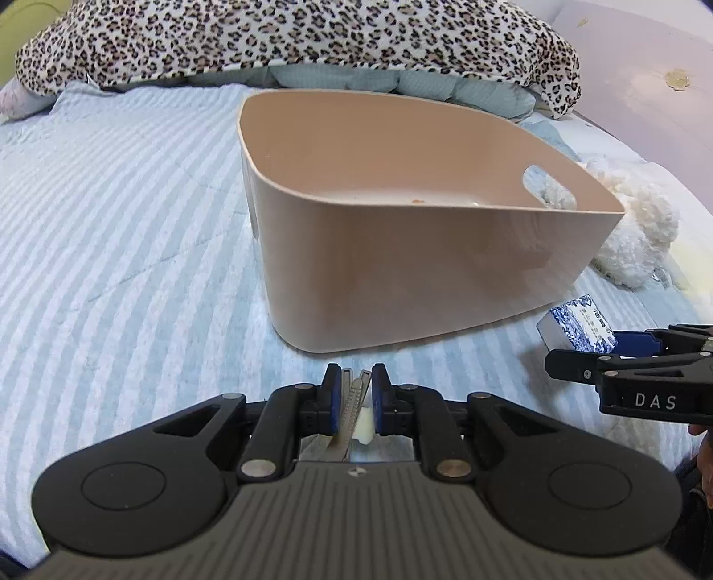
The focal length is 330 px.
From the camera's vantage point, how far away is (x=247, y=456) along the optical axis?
0.205 feet

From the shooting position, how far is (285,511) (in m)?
0.047

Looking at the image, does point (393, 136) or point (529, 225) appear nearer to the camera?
point (529, 225)

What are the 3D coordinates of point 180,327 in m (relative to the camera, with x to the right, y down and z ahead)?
(-0.115, 0.024, 0.193)

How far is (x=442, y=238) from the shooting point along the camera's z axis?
142 mm

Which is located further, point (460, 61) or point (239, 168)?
point (460, 61)

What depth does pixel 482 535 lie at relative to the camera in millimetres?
40

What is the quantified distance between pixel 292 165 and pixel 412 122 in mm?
126

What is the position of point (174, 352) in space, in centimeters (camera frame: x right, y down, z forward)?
(-11.2, 3.8, 18.0)

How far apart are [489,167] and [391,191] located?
0.124 m

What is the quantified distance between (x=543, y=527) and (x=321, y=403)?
0.072 m

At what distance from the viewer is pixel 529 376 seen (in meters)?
0.220

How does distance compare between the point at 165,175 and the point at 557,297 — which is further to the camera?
the point at 165,175

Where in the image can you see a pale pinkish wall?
(633,88)

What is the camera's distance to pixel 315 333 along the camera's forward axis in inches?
7.04

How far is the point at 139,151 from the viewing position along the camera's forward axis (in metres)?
0.342

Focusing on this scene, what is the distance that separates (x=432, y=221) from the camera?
0.132 m
